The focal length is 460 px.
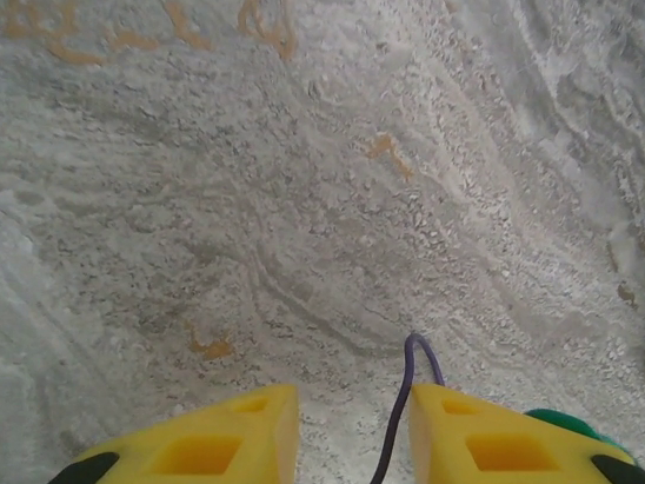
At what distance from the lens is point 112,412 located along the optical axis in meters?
0.10

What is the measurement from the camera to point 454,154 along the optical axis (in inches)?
4.88

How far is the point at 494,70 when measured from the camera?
129mm

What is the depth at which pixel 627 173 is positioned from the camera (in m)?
0.15

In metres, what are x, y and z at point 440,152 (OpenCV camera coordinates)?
(0.032, -0.024, 0.122)

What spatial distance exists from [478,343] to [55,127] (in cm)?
11.3

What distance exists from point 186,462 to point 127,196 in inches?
2.09

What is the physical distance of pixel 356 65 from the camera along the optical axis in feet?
0.37

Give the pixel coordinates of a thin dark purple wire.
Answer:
[398,411]

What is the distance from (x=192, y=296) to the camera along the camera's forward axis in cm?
10.1

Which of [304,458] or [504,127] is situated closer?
[304,458]

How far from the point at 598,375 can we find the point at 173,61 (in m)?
0.15

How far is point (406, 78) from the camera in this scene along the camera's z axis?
0.12 meters

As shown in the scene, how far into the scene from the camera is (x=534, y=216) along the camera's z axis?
0.13 metres

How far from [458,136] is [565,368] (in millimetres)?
78

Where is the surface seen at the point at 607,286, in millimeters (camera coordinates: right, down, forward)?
(92, 14, 143)
